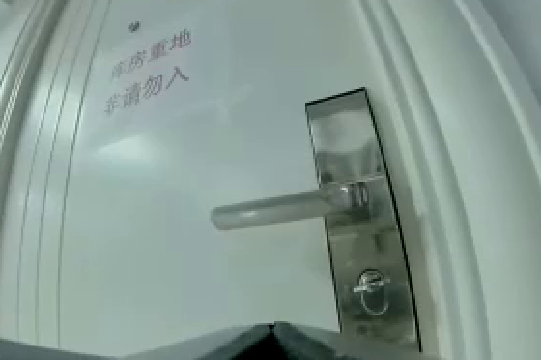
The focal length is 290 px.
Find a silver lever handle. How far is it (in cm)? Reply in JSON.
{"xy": [281, 208], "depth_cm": 23.5}
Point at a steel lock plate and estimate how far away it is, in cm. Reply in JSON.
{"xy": [346, 142], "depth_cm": 28.4}
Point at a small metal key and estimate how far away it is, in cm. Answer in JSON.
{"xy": [370, 291], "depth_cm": 23.6}
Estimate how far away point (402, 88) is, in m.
0.251
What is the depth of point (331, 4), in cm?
34.7
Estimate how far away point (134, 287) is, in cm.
33.8
